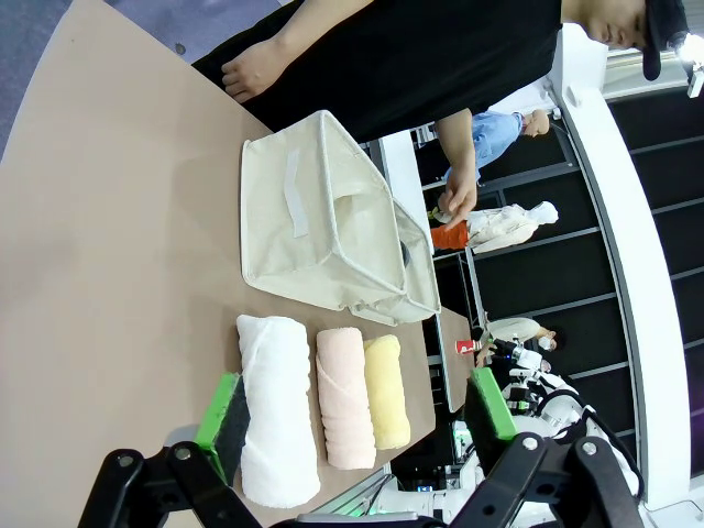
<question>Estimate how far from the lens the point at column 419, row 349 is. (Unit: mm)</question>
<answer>Looks like 1168mm.</answer>
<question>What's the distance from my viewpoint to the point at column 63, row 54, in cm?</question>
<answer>27.0cm.</answer>
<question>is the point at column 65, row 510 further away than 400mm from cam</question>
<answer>No</answer>
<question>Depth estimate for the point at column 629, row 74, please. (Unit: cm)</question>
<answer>It's 336.0cm away.</answer>
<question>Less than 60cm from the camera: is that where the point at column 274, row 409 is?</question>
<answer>Yes</answer>
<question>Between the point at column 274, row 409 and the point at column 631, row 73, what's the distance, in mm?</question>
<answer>It's about 5051mm.</answer>
